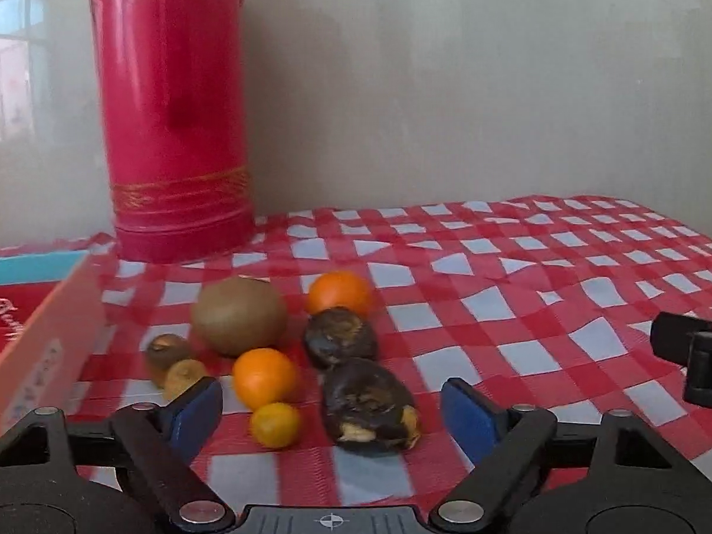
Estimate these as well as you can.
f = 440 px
### What 3D move in camera directions (left/right, up/down, forward/back) takes the orange at (265, 375) to the position of the dark fruit at (366, 407)? Give it in millimetres.
right: 45, then down: 9, then back: 21

### Is the dark fruit at (366, 407) too wide to fit between gripper fingers that open to 20 millimetres? Reply YES or NO.
YES

### The gripper's maximum opening is 54 millimetres. Is the orange at (265, 375) too wide to go between the fingers? Reply YES or NO.
NO

